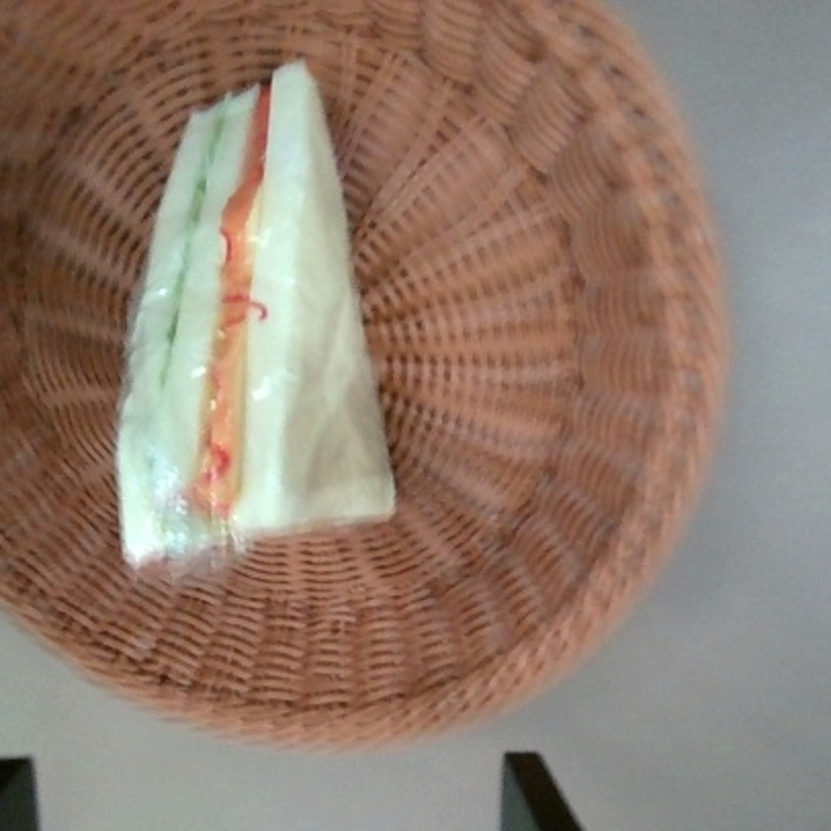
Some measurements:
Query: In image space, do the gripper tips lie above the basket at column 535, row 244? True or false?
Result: false
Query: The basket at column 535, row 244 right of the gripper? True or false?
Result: true
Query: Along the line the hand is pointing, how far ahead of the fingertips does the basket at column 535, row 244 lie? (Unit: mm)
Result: 123
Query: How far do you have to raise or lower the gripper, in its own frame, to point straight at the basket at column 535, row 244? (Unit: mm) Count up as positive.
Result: 120
